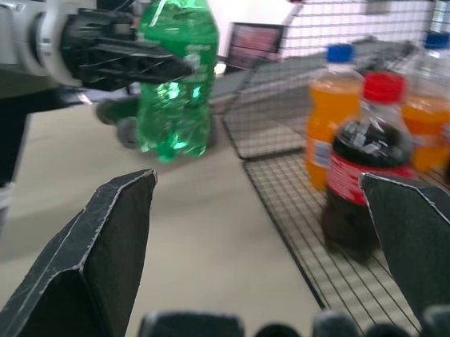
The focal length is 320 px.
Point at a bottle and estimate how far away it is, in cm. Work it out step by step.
Pixel: (335, 87)
Endpoints: (320, 188), (342, 44)
Size in the image = √((342 − 320)² + (188 − 44)²) = 146 px
True size ≈ 15.5 cm
Depth = focal length × true size ÷ size in the image = 320 × 15.5 ÷ 146 = 34.0 cm
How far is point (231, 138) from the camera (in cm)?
47.9
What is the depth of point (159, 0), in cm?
24.4
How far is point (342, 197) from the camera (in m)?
0.248
